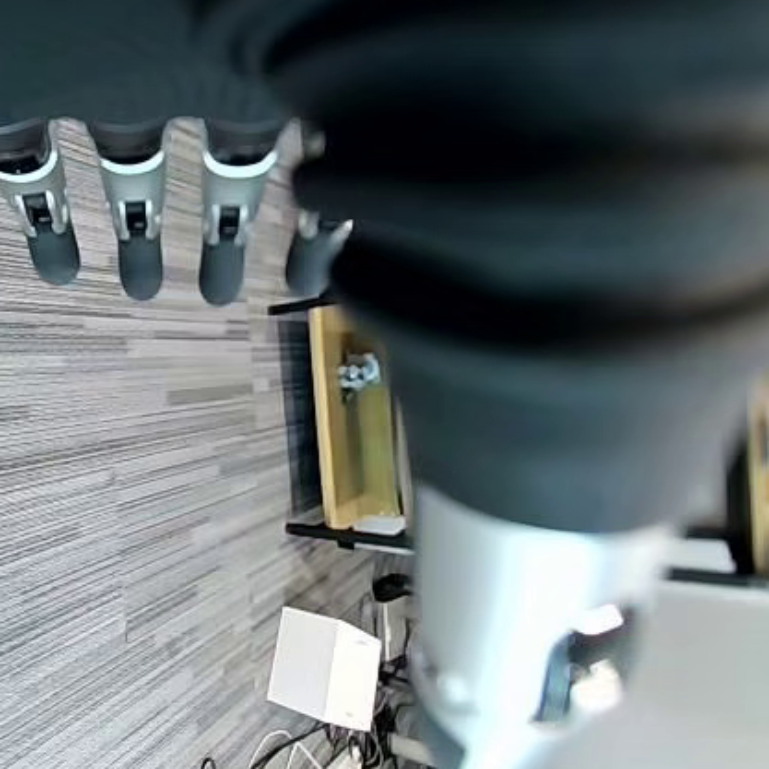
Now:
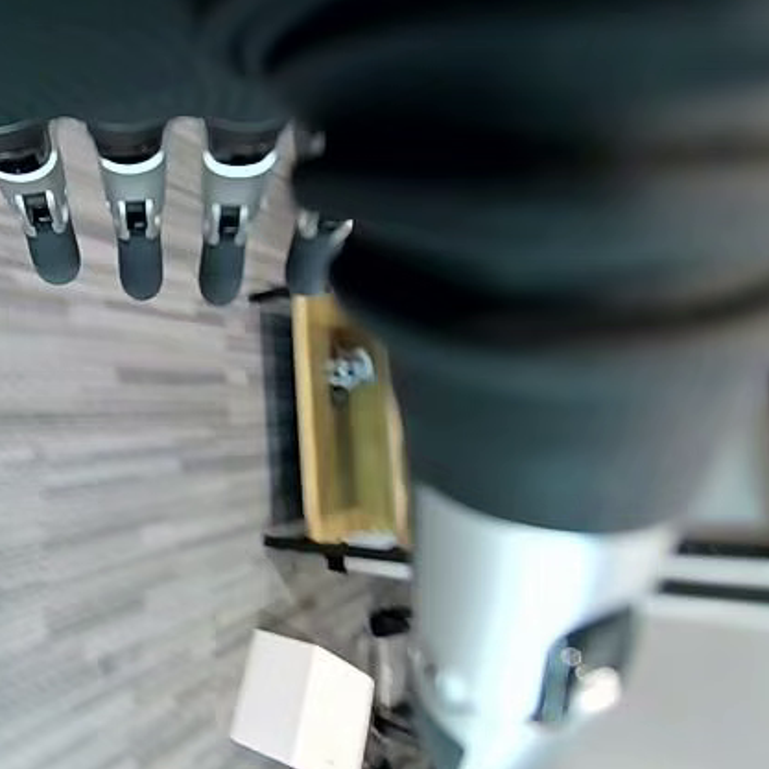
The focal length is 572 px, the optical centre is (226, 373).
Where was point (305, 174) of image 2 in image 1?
on the gripper
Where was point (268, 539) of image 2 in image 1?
[290, 526]
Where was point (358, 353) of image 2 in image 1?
[366, 358]
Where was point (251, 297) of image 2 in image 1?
[270, 309]
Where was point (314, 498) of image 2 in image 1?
[331, 492]
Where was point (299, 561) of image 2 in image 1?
[316, 543]
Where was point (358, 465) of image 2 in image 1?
[366, 456]
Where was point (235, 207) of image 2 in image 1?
on the gripper
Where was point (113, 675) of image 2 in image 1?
[176, 655]
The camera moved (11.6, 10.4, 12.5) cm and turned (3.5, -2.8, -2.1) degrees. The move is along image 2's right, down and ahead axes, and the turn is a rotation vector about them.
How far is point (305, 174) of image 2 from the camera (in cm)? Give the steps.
Match in image 1: it moves with the camera, so can't triangulate
Depth by eye ≈ 7.1 cm
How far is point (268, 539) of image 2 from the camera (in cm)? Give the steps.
Match in image 1: (290, 526)
Lens distortion: small
Corrected for the turn = (290, 526) rotated by (-3.5, 2.8, 2.1) degrees = (313, 568)
Disparity in x = 313 - 268 = 45 px
Pixels from centre = 313 - 226 = 87 px
Depth = (focal length * move right - pixels from centre * move ahead) / disparity = (572 * 11.6 - 87 * 12.5) / 45 = (6635.2 - 1087.5) / 45 = 5547.7 / 45 = 123.3 cm
